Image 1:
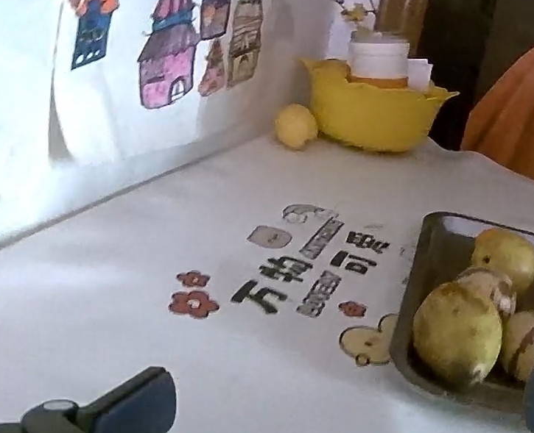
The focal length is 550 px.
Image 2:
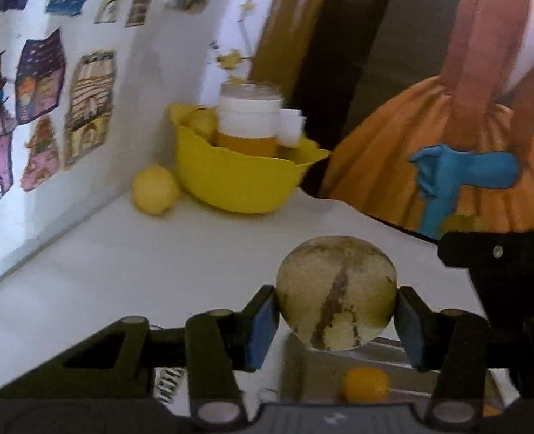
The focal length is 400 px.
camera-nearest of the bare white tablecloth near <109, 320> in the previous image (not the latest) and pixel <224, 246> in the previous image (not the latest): the bare white tablecloth near <109, 320> in the previous image (not the latest)
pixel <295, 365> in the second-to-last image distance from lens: 29.5 centimeters
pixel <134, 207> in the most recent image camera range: 46.6 centimeters
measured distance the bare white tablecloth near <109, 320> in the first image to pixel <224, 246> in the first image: 13.2 centimeters
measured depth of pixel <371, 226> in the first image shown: 49.6 centimeters
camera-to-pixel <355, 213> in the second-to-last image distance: 52.2 centimeters
